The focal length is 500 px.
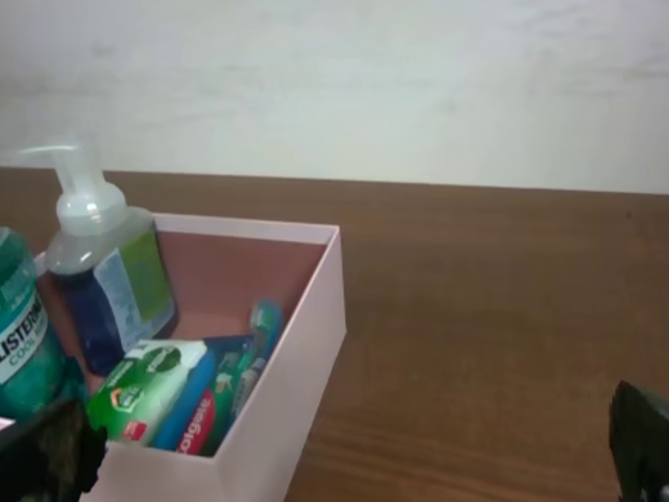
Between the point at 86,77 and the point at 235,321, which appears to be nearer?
the point at 235,321

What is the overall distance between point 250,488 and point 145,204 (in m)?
0.480

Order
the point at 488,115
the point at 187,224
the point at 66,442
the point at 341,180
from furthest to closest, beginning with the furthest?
the point at 341,180
the point at 488,115
the point at 187,224
the point at 66,442

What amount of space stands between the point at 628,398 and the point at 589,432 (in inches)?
9.76

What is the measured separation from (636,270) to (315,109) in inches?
15.45

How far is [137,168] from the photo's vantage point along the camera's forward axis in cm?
73.1

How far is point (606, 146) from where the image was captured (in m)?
0.556

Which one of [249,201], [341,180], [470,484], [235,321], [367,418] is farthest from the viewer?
[341,180]

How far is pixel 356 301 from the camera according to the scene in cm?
42.4

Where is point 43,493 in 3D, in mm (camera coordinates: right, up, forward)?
(-47, -39, 79)

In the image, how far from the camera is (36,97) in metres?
0.713

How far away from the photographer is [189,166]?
0.708 metres

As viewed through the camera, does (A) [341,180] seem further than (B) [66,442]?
Yes

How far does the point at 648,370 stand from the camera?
336 millimetres

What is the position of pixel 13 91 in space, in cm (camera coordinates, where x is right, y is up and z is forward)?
(-47.4, 23.6, 71.7)

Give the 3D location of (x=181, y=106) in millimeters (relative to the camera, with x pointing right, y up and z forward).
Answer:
(-206, 195, 663)

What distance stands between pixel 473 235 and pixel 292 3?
33.2 cm

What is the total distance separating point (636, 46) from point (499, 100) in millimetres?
139

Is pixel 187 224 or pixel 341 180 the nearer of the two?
pixel 187 224

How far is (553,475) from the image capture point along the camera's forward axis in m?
0.274

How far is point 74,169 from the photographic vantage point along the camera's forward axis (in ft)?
0.995

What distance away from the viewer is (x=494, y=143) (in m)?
0.585

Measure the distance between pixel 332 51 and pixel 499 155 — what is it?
0.764 ft
